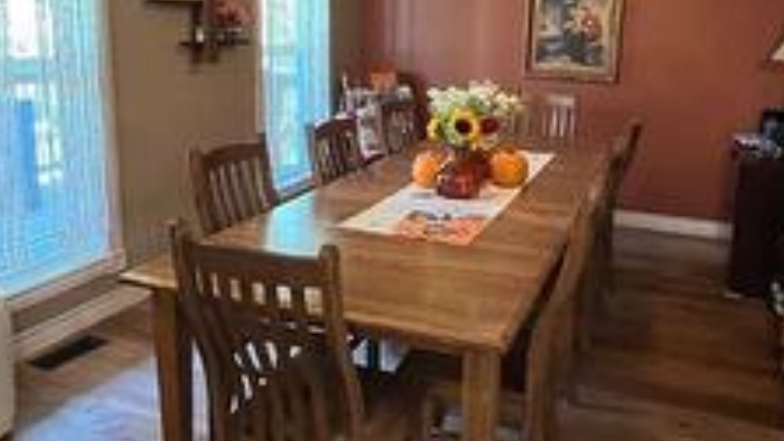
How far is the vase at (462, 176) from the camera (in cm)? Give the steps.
Opposite edges: (436, 173), (490, 173)
Actual span ≈ 20.5 cm
Span in pixels = 490 - 436 = 54 px
Focal length ≈ 710 px
Depth = focal length * actual span / span in pixels = 710 * 20.5 / 54 = 269.5 cm
